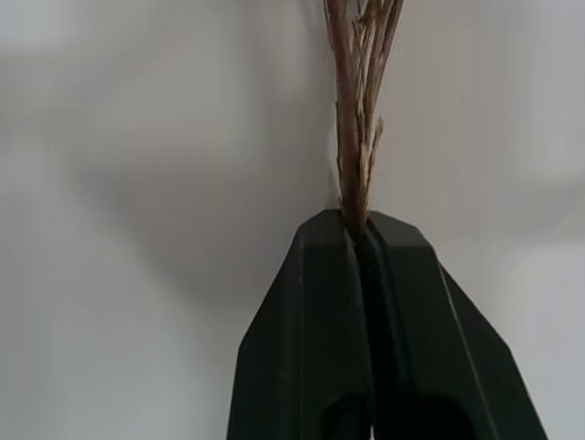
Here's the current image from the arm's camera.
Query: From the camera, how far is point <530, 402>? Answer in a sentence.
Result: I'd estimate 6.2 cm.
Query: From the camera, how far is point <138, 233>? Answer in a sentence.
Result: I'd estimate 10.9 cm.
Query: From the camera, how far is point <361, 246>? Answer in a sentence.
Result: I'd estimate 8.2 cm.
